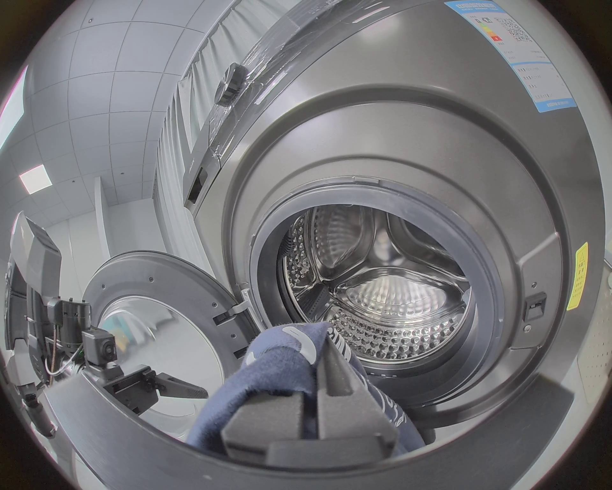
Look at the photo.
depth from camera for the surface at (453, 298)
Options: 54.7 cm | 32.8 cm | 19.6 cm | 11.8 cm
32.8 cm
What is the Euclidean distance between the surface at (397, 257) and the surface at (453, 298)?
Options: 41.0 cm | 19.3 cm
19.3 cm
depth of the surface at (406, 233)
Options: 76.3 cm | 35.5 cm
35.5 cm
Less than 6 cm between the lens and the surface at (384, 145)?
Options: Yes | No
No
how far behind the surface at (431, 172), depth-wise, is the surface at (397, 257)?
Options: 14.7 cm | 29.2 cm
29.2 cm
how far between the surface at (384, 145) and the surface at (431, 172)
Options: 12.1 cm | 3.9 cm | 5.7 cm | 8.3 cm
3.9 cm
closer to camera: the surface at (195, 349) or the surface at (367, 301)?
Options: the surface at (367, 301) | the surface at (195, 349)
the surface at (195, 349)
